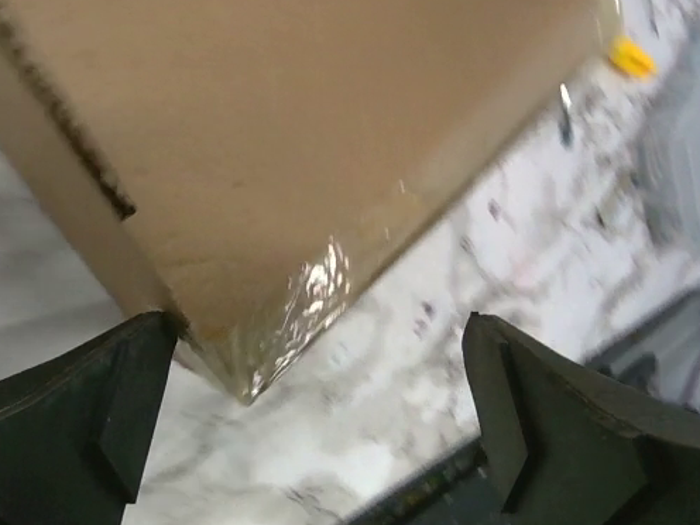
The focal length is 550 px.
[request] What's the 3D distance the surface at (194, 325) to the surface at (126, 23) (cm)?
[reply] 7.2 cm
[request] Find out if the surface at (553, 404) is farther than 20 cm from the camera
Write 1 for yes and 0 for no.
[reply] 0
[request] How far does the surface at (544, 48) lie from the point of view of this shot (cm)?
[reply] 22.1 cm
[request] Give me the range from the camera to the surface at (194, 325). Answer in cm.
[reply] 13.9 cm
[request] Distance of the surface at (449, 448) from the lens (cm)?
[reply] 33.5 cm
